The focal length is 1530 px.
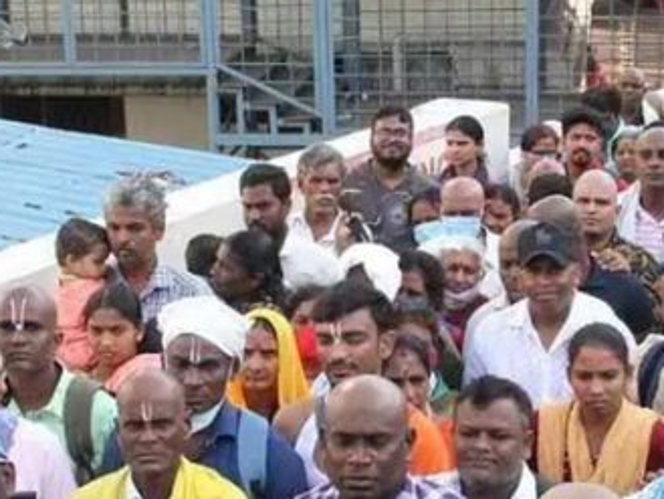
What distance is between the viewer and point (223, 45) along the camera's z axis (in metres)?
13.9

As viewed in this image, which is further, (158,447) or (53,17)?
(53,17)

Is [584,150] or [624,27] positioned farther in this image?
[624,27]

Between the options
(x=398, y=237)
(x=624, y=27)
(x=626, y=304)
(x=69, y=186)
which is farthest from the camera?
(x=624, y=27)

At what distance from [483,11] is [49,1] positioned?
4068 mm

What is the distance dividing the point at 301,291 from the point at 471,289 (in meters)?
0.76

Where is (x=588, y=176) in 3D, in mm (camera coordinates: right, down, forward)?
(994, -282, 5908)

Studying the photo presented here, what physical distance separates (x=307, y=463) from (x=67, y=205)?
487cm

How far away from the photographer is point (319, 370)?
4856 mm

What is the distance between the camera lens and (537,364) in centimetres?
486

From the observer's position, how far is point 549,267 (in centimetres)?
479

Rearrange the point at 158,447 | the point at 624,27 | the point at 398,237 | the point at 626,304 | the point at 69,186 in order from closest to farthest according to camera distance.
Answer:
the point at 158,447 → the point at 626,304 → the point at 398,237 → the point at 69,186 → the point at 624,27

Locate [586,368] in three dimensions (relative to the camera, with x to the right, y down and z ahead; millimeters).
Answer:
(674, 316, 4030)

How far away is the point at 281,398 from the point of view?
4.75m

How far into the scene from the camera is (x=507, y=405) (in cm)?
369

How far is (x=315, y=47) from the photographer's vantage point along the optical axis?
1347 centimetres

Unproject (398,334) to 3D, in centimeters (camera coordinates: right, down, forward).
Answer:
(20, 25, 455)

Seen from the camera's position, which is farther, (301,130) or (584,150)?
(301,130)

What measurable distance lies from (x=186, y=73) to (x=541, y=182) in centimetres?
773

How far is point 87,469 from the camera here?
4.14 meters

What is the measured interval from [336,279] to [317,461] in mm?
1519

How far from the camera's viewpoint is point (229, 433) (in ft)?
13.2

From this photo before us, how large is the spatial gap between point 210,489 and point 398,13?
10562 millimetres
